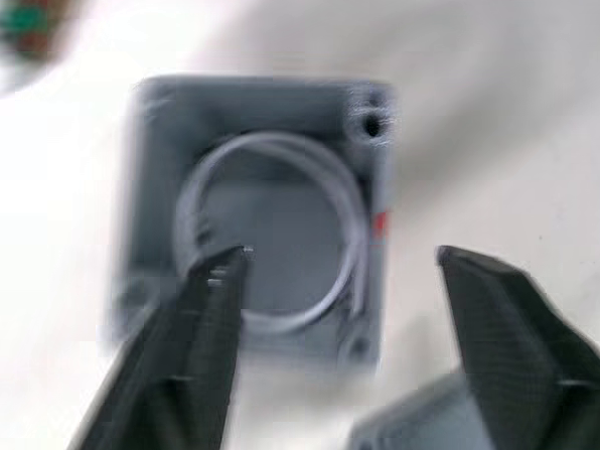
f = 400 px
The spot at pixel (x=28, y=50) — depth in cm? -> around 17.4 centimetres
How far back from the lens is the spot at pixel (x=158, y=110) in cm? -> around 10.3 centimetres
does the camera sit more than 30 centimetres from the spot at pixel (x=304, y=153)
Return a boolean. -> false
